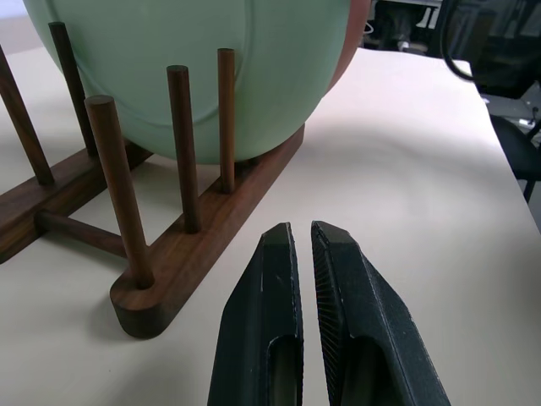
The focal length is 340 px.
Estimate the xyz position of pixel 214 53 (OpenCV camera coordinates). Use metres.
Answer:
(-0.028, -0.076, 0.167)

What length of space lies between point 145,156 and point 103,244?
0.10 meters

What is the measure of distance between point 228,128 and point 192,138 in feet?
0.12

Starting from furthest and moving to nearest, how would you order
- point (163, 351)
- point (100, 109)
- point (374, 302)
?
point (163, 351)
point (100, 109)
point (374, 302)

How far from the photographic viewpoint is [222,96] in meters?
0.17

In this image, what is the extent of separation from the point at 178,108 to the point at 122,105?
0.09 meters

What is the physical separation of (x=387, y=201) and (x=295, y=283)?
183mm

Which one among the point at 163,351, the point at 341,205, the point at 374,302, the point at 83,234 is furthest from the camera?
the point at 341,205

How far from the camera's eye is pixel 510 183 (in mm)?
271

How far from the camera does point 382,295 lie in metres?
0.07

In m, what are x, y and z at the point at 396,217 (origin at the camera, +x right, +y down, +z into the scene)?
(0.084, 0.008, 0.223)

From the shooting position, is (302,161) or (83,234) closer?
(83,234)

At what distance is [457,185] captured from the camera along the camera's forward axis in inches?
10.31

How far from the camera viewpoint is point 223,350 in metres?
0.06

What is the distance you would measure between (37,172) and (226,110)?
0.12 meters

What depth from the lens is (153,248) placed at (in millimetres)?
164

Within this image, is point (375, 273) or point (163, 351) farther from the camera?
point (163, 351)

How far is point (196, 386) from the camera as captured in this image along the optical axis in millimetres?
129

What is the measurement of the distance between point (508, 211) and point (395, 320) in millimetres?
230

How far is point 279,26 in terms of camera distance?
5.98 inches

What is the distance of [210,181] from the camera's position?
0.24 m

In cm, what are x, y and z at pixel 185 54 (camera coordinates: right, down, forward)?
(-4.4, -7.9, 17.4)

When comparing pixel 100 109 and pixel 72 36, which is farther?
pixel 72 36
